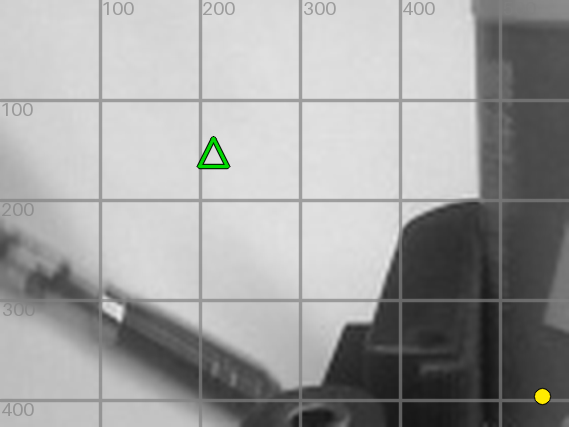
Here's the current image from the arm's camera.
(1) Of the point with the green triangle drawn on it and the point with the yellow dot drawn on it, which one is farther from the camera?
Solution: point with the green triangle drawn on it
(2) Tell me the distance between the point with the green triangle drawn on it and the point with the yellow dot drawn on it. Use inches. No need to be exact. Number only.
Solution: 9
